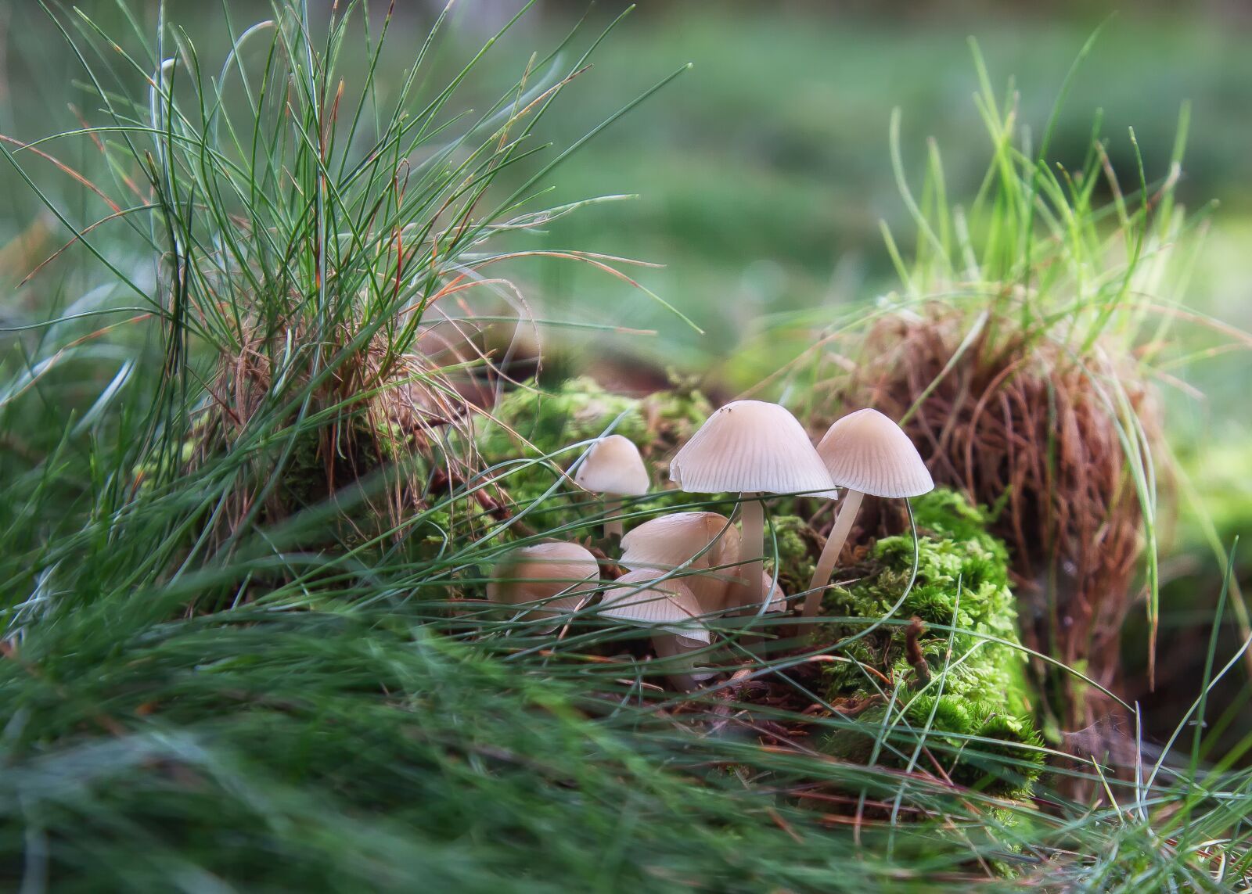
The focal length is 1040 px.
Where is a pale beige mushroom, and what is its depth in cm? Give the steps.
Position in the image: (750, 468)
Edge pixels: (745, 401), (760, 601)
Apparent span = sqrt((760 - 745)^2 + (601 - 401)^2) = 201 px
Actual span ≈ 3.7 cm
Depth = focal length * actual span / apparent span = 1040 * 3.7 / 201 = 19.1 cm
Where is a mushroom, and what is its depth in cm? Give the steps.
Position in the image: (864, 472)
Edge pixels: (807, 615), (889, 420)
Apparent span = sqrt((889 - 807)^2 + (615 - 420)^2) = 212 px
Actual span ≈ 4.0 cm
Depth = focal length * actual span / apparent span = 1040 * 4.0 / 212 = 19.6 cm
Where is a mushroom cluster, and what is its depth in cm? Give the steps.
Position in the image: (709, 543)
Edge pixels: (521, 615), (908, 439)
Apparent span = sqrt((908 - 521)^2 + (615 - 439)^2) = 425 px
Actual span ≈ 8.2 cm
Depth = focal length * actual span / apparent span = 1040 * 8.2 / 425 = 20.1 cm
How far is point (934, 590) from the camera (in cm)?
21.6
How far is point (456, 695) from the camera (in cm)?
15.5
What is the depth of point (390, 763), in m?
0.147
